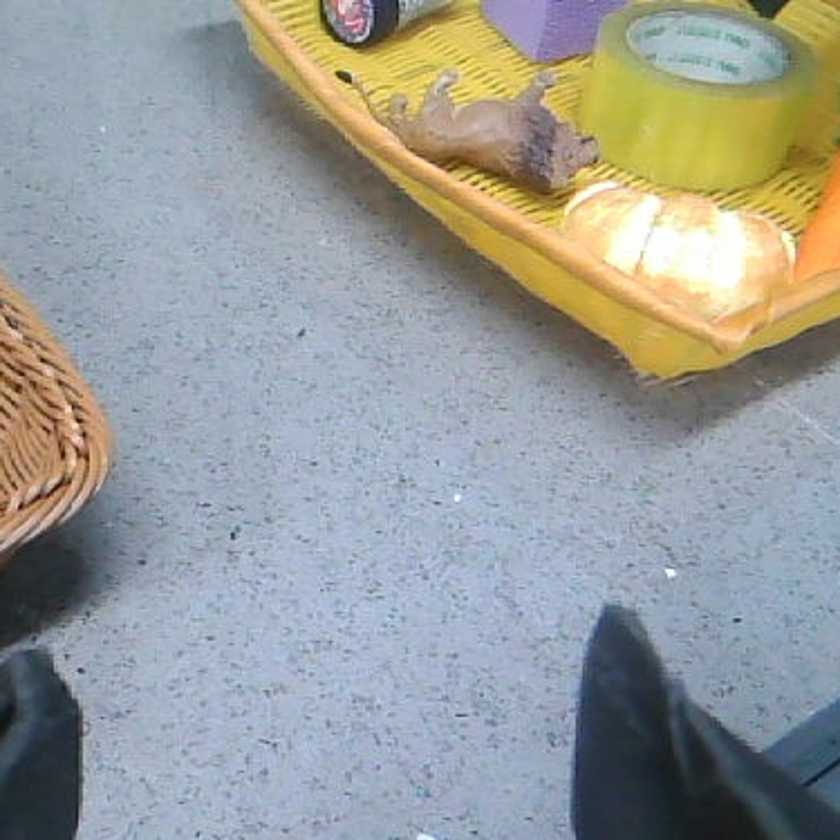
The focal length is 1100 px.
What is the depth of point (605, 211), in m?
0.444
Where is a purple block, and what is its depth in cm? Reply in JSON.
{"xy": [543, 43], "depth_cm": 62.4}
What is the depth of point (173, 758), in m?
0.328
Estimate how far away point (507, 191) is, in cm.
53.5
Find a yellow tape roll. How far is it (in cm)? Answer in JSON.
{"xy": [697, 88], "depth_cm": 52.1}
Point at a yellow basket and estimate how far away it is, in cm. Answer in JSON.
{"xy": [502, 222], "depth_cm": 41.7}
